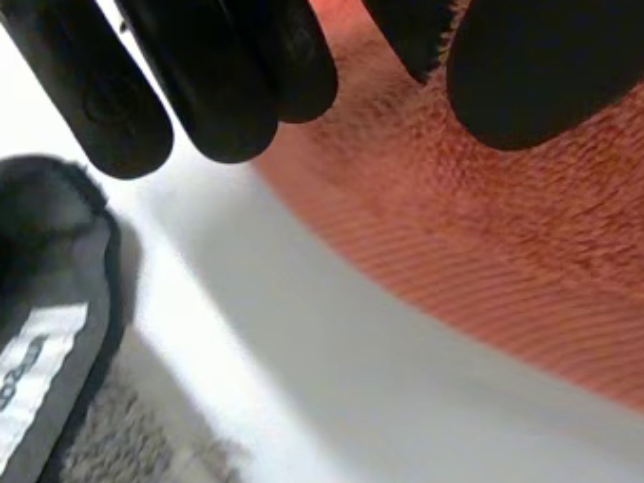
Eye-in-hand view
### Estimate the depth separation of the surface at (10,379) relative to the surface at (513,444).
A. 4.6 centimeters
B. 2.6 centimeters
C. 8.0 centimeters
A

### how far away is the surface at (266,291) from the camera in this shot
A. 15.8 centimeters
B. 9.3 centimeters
A

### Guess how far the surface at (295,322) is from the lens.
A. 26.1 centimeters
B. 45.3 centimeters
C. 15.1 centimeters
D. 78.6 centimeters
C

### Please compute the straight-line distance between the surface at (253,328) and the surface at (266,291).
0.8 centimeters

